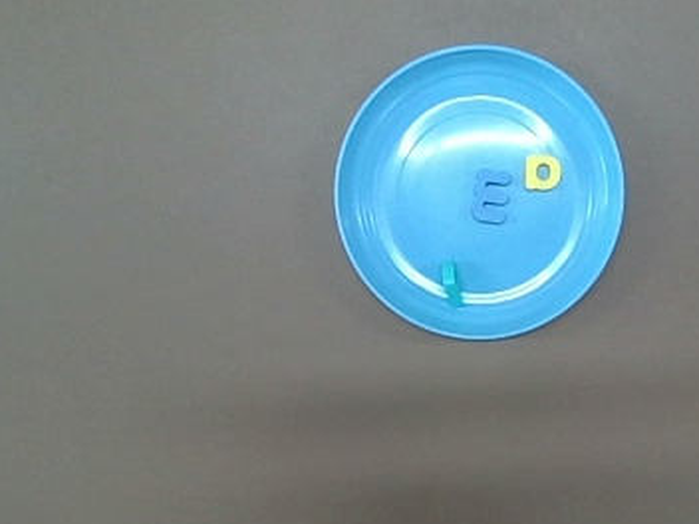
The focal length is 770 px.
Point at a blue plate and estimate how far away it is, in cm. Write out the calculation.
Position in the image: (372, 169)
Endpoints: (479, 46), (479, 340)
Size in the image = 340 - 46 = 294 px
True size ~ 19.8 cm
Depth = focal length * true size / size in the image = 770 * 19.8 / 294 = 51.9 cm
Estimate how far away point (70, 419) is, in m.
0.583
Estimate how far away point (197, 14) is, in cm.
52.7
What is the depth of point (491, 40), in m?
0.529
